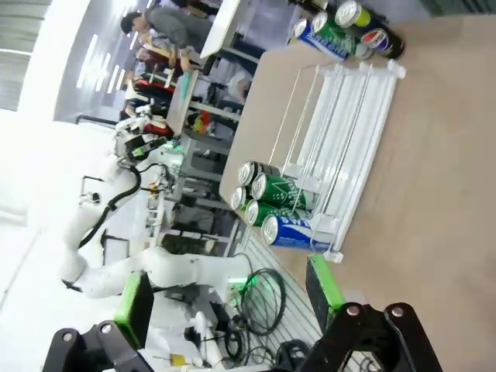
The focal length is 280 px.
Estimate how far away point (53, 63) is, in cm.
295.7
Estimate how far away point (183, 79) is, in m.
2.807
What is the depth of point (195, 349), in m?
1.051
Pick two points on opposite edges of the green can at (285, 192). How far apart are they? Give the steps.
Real size ~ 13.4 cm
Edges: (253, 183), (315, 201)
Size in the image = sqrt((315 - 253)**2 + (201 - 183)**2) = 65 px
